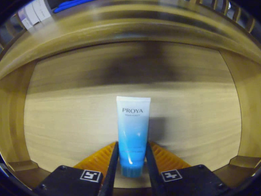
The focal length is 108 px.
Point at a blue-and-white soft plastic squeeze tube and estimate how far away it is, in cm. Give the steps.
Location: (133, 129)
Opposite edges: (118, 136), (147, 138)
Size in pixels = √((147 − 118)² + (138 − 136)²) = 29 px
True size ≈ 3.1 cm
Depth = focal length × true size ÷ size in pixels = 108 × 3.1 ÷ 29 = 11.5 cm
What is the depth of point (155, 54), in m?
0.15
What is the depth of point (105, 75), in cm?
15.0
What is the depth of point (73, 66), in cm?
15.4
